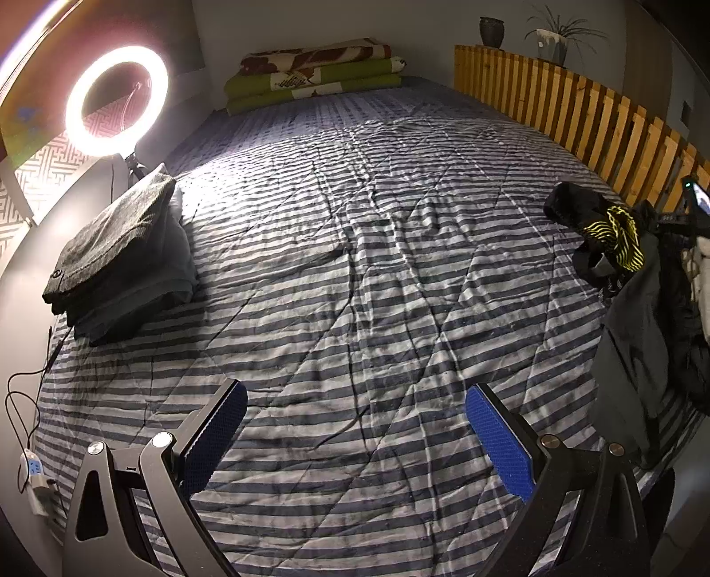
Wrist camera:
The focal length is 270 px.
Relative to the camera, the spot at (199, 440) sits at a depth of 7 centimeters.
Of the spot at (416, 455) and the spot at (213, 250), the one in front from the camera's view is the spot at (416, 455).
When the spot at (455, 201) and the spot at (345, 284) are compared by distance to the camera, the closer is the spot at (345, 284).
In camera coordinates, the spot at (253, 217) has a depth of 41 centimeters.
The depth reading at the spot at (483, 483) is 17 centimeters.
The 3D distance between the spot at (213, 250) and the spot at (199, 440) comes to 37 centimeters.
